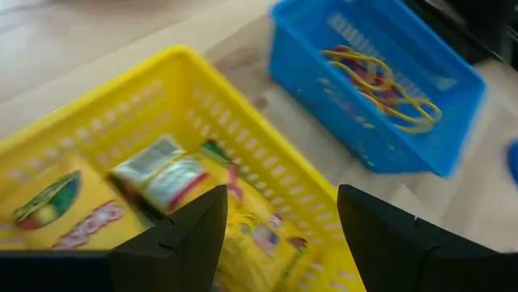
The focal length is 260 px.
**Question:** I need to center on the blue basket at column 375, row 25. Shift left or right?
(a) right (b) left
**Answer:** (a)

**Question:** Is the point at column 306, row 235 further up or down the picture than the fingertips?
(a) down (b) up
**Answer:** (a)

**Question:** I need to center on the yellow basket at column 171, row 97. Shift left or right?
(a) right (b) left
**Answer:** (b)

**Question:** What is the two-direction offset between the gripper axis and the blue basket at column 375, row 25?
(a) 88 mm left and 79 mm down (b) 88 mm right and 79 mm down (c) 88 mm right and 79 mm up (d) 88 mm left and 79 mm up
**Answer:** (c)

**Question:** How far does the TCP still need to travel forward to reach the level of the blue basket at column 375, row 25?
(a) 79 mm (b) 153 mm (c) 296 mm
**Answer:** (b)

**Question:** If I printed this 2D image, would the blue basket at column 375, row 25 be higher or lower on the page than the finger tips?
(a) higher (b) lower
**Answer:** (a)

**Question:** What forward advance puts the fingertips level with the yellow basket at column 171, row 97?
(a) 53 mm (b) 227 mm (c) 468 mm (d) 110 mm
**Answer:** (a)

